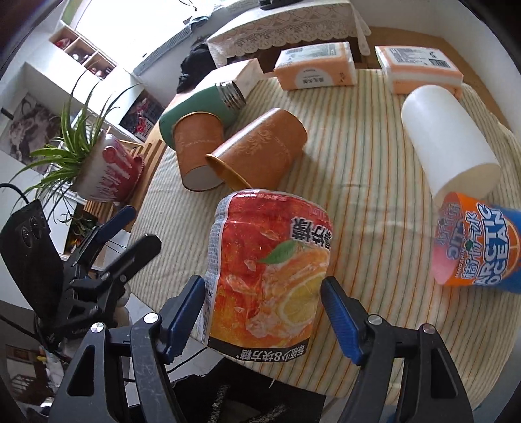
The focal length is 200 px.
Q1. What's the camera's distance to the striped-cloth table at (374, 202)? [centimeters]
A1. About 16 centimeters from the camera.

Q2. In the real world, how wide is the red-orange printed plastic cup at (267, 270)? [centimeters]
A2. 7 centimeters or so.

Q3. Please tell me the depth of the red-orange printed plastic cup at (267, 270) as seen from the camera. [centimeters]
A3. Somewhere near 10 centimeters.

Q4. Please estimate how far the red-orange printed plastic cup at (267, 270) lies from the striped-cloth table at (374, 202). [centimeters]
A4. It comes to 12 centimeters.

